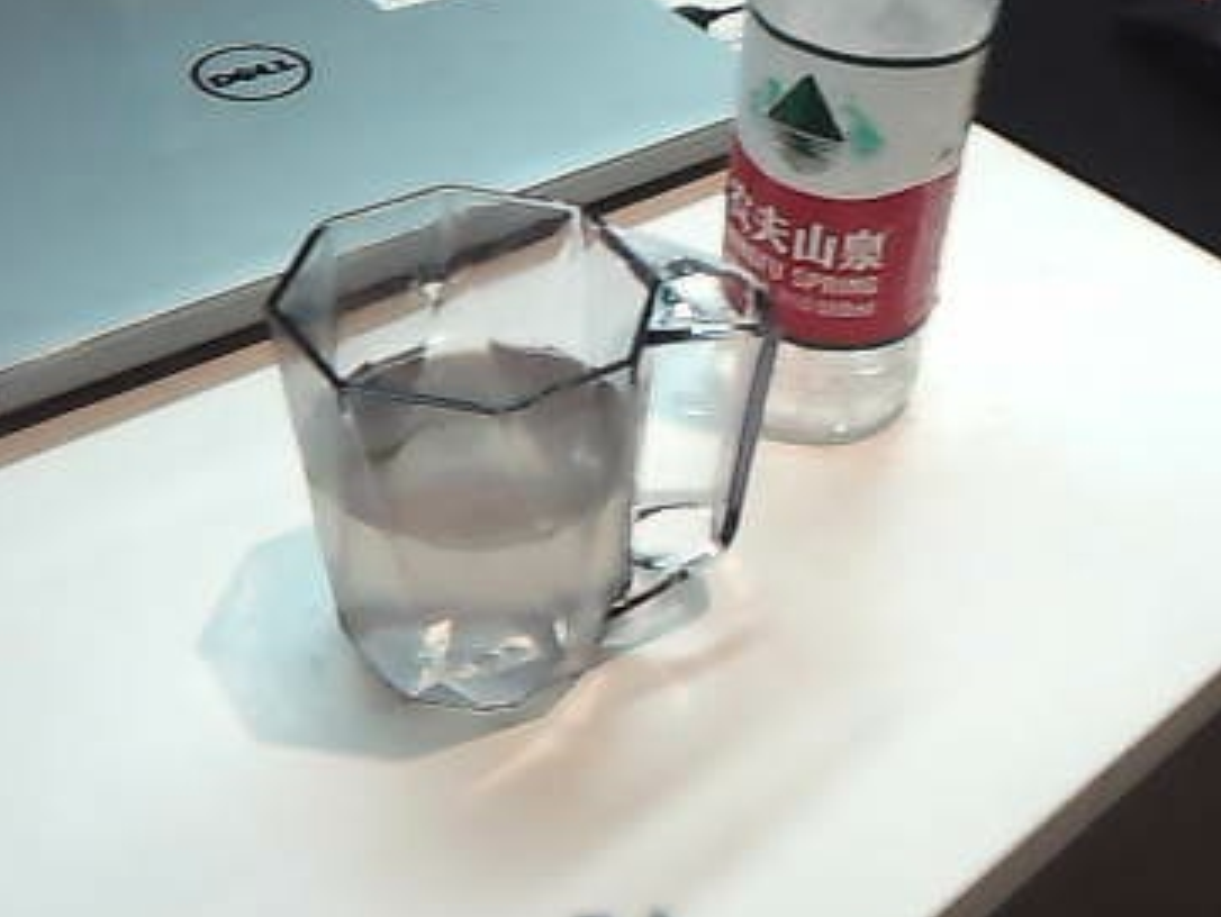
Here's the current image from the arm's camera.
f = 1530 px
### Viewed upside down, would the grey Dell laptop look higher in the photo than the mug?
no

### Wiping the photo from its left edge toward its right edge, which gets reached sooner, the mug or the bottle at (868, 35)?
the mug

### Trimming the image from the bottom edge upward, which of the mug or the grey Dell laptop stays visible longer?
the grey Dell laptop

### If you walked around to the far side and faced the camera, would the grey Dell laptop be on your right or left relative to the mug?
right

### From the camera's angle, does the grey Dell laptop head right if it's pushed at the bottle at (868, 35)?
yes

